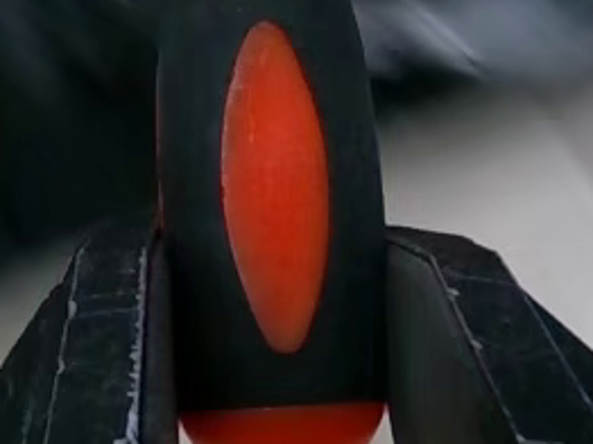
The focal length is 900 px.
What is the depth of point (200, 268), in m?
0.098
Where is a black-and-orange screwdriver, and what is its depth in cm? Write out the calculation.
Pixel: (265, 48)
Opposite edges: (160, 85), (365, 79)
Size in pixels = sqrt((365 - 160)^2 + (85 - 79)^2) = 205 px
True size ≈ 2.4 cm
Depth = focal length * true size / size in pixels = 900 * 2.4 / 205 = 10.5 cm
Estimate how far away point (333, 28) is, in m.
0.106
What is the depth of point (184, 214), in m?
0.100
